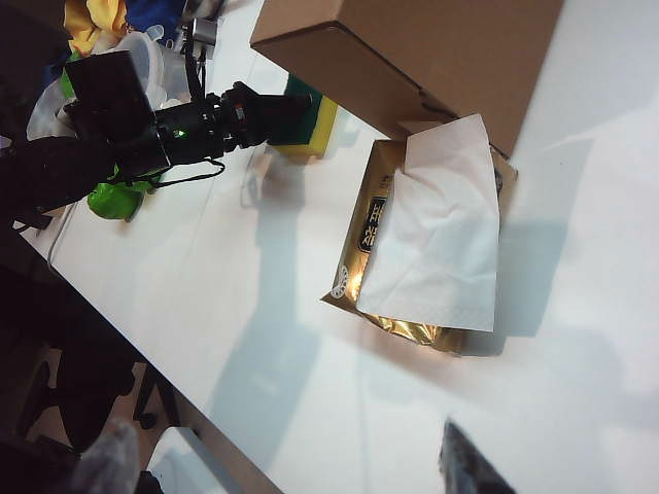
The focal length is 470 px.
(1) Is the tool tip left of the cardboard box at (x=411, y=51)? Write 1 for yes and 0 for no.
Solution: 1
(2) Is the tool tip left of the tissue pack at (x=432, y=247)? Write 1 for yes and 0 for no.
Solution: 1
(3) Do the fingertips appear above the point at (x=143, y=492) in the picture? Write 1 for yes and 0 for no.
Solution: 1
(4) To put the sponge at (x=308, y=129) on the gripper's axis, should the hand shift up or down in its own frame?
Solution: down
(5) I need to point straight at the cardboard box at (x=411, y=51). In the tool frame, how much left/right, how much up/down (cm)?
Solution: 4.5 centimeters right / 3.8 centimeters up
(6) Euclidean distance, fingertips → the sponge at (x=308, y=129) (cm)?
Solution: 41.7 centimeters
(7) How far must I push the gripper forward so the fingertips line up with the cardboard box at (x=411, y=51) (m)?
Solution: 0.209 meters
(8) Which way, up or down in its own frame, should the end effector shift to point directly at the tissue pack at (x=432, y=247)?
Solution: down
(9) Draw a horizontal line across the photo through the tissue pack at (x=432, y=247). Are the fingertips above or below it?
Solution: below
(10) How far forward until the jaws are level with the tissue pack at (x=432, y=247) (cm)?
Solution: 18.8 centimeters
